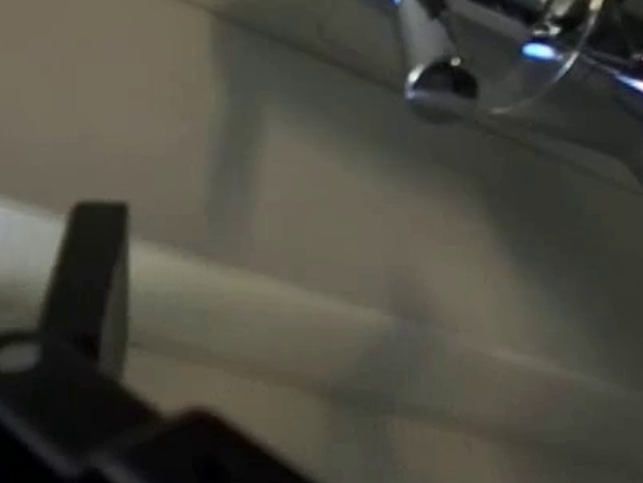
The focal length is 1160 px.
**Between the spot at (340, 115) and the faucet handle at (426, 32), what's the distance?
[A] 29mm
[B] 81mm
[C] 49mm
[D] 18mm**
B

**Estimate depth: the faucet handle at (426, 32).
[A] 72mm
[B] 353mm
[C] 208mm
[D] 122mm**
C

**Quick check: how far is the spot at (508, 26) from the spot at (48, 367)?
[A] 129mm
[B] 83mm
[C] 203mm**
A

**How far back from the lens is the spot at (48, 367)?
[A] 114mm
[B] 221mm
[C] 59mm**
A

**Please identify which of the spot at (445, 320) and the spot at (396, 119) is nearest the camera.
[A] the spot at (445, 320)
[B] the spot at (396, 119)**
A

